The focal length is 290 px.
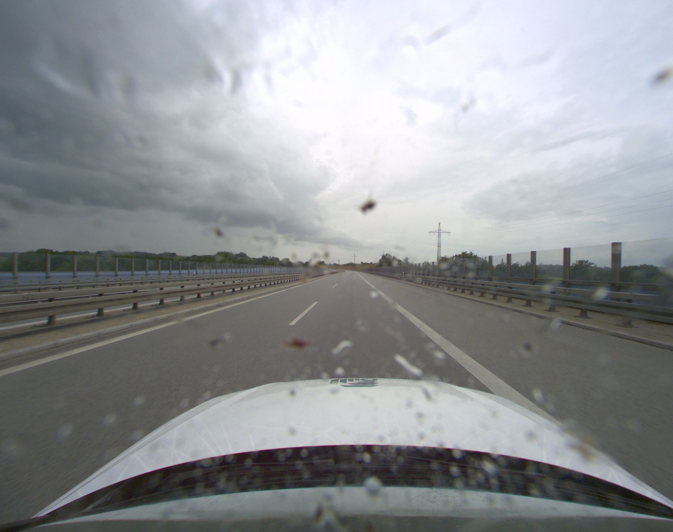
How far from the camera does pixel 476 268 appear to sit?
59.8 feet

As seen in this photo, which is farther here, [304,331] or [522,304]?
[522,304]

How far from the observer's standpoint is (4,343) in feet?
19.6

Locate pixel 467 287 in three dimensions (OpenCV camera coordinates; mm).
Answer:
(7423, 1210, 16034)

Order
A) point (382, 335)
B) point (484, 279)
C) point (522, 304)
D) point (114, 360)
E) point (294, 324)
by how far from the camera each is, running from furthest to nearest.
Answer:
point (484, 279) > point (522, 304) > point (294, 324) > point (382, 335) > point (114, 360)

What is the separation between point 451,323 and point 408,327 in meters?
1.34

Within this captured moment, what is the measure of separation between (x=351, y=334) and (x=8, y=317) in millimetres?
7010

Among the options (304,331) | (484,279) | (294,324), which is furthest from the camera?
(484,279)

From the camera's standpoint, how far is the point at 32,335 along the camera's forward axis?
6528 mm

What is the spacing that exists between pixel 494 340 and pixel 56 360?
826 cm

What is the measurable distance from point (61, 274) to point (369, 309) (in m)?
25.2

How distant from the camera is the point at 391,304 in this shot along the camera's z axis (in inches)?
496

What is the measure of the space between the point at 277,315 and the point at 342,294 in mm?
8369

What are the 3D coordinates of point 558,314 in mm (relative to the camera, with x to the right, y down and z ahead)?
(6828, 1461, 8606)

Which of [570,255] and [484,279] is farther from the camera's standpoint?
[484,279]

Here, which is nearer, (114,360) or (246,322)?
(114,360)

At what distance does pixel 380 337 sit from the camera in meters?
6.50

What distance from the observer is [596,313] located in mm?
8659

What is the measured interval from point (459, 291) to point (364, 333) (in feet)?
44.3

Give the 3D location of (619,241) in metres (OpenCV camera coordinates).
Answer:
(8.46, -0.72, 8.31)

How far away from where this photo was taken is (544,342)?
5700mm

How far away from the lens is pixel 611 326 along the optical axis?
21.9 feet

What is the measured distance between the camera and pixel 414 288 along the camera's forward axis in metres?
23.1
